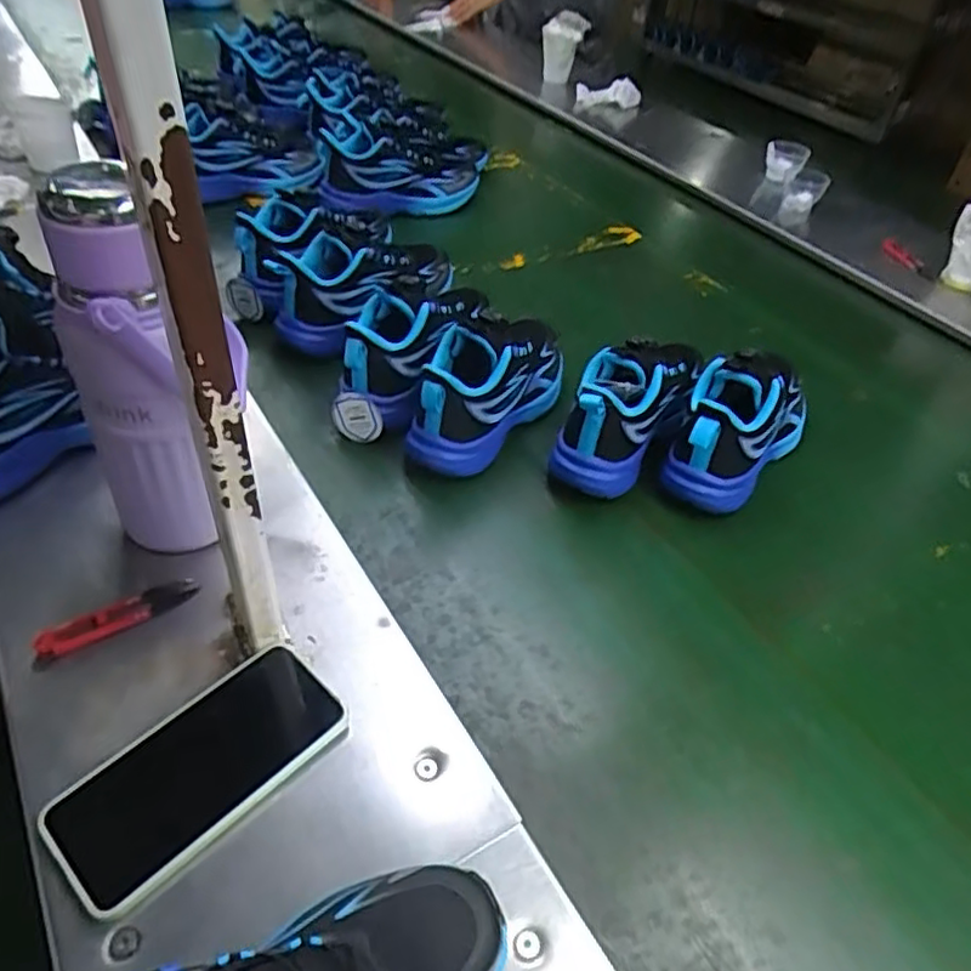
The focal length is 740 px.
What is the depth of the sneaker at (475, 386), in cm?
70.0
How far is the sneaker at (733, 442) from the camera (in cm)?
66.7
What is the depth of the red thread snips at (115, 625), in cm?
49.7
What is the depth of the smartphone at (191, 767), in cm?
42.6
